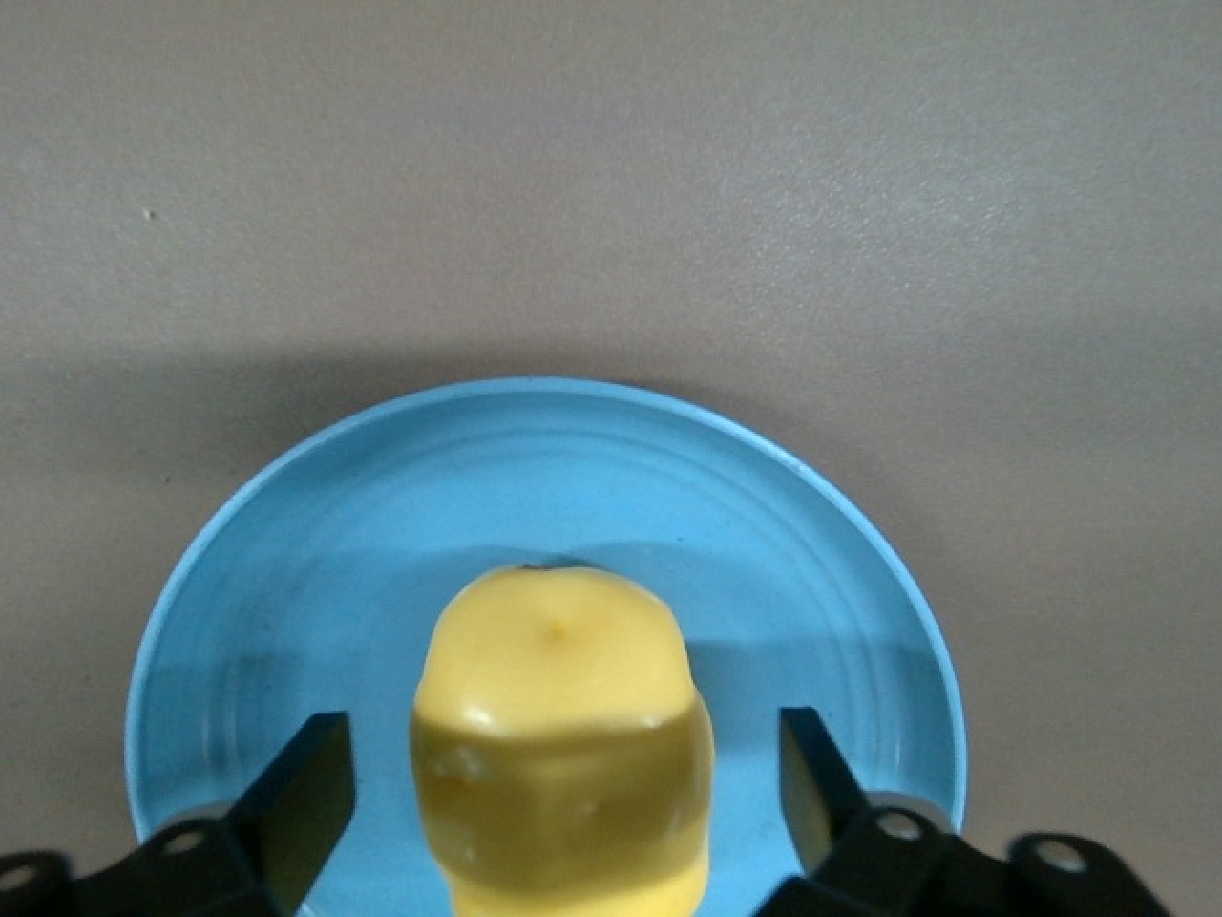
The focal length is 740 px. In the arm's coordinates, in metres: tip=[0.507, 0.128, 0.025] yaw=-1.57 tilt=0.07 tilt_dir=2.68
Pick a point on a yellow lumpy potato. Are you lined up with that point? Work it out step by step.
Yellow lumpy potato: pixel (562, 734)
Going straight down, the gripper lands at: (567, 730)
Gap right in the image ≈ 0.001 m
Gap up in the image ≈ 0.010 m
Image right, in the arm's axes = (cos(yaw), sin(yaw)) = (cos(-1.57), sin(-1.57)) = (0.001, -1.000)
Image up, in the arm's axes = (-sin(yaw), cos(yaw)) = (1.000, 0.001)
Move = gap right × image right + gap up × image up = 0.001 × (0.001, -1.000) + 0.010 × (1.000, 0.001) = (0.010, -0.001) m
Goal = tip + move = (0.507, 0.128) + (0.010, -0.001) = (0.517, 0.127) m
Distance to move = √(0.010² + (-0.001)²) = 0.010 m
Lined up (within 0.02 m)? 0.010 < 0.02, so yes
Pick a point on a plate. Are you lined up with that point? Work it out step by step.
Plate: pixel (298, 610)
Going straight down, the gripper lands at: (567, 730)
Gap right in the image ≈ -0.065 m
Gap up in the image ≈ 0.022 m
Image right, in the arm's axes = (cos(yaw), sin(yaw)) = (cos(-1.57), sin(-1.57)) = (0.001, -1.000)
Image up, in the arm's axes = (-sin(yaw), cos(yaw)) = (1.000, 0.001)
Move = gap right × image right + gap up × image up = -0.065 × (0.001, -1.000) + 0.022 × (1.000, 0.001) = (0.022, 0.065) m
Goal = tip + move = (0.507, 0.128) + (0.022, 0.065) = (0.529, 0.193) m
Distance to move = √(0.022² + 0.065²) = 0.069 m
Lined up (within 0.02 m)? 0.069 ≥ 0.02, so no
